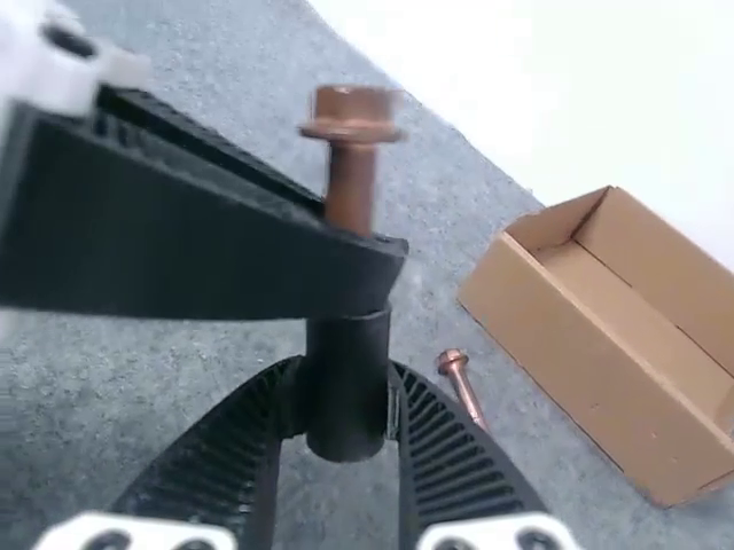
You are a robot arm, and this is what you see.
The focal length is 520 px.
Distance of the spot at pixel (352, 178) relative to the spot at pixel (629, 123)?
A. 44.4 cm B. 64.3 cm
Answer:
A
Calculate the distance from the spot at pixel (432, 228) to the spot at pixel (487, 485).
A. 72.8 cm B. 153.1 cm C. 34.7 cm
Answer:
C
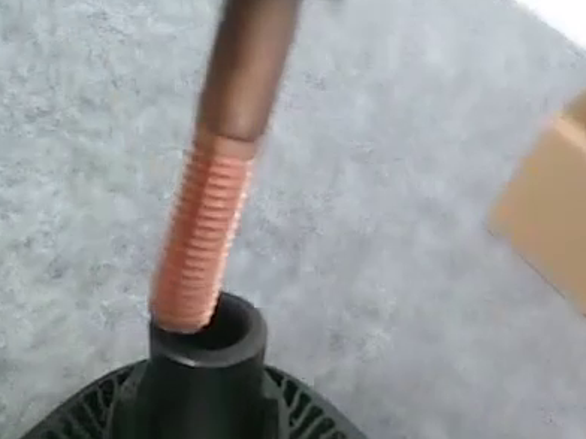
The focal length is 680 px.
Distance of the spot at pixel (24, 408) relative to the spot at pixel (435, 281)?
A. 18.7 cm B. 28.4 cm
Answer:
A
Calculate the distance from the spot at pixel (50, 311) to the spot at pixel (2, 412).
A. 2.8 cm B. 4.4 cm
Answer:
B
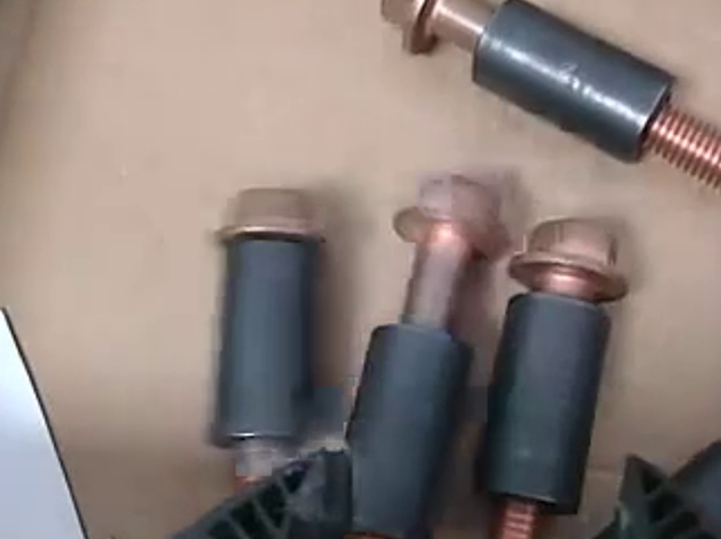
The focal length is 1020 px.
Distance of the spot at pixel (549, 385) relative to the spot at pixel (591, 333)?
Answer:
1.2 cm
Calculate the distance from the spot at pixel (697, 344) to the spot at pixel (486, 99).
A. 14.5 cm B. 4.0 cm C. 6.1 cm D. 9.4 cm
Answer:
C
